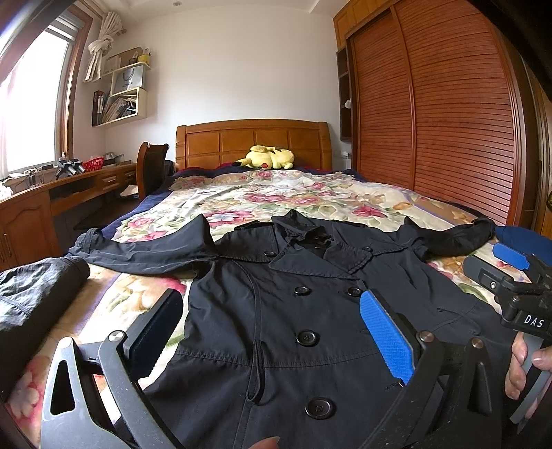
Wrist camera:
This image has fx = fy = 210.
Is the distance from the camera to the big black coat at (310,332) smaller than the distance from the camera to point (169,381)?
No
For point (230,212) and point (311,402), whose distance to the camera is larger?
point (230,212)
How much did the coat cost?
Can't tell from the photo
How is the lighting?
Bright, with an overexposed window
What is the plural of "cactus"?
Cacti or cactuses
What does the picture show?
A black coat is spread out on a bed with a floral cover in a bedroom, with gripper jaws visible in the foreground.
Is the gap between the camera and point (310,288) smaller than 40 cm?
Yes
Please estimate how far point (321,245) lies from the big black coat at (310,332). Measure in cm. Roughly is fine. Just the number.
27
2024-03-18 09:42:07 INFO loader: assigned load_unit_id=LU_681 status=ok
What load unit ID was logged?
LU_681
